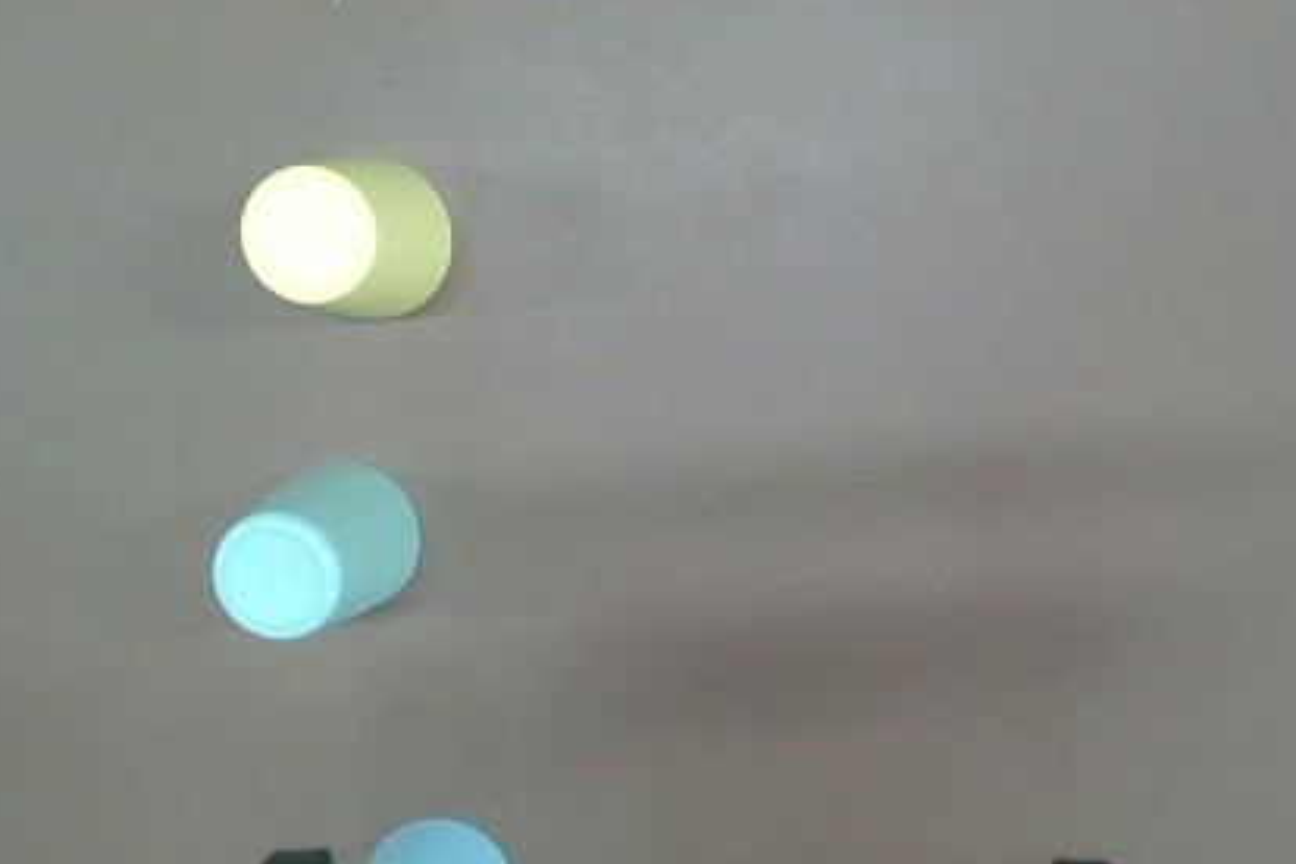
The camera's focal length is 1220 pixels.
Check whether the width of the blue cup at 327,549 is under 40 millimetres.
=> no
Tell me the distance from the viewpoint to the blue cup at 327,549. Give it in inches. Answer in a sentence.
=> The blue cup at 327,549 lies at roughly 20.0 inches from the camera.
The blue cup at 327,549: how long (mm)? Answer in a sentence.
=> At its longest, the blue cup at 327,549 measures roughly 100 millimetres.
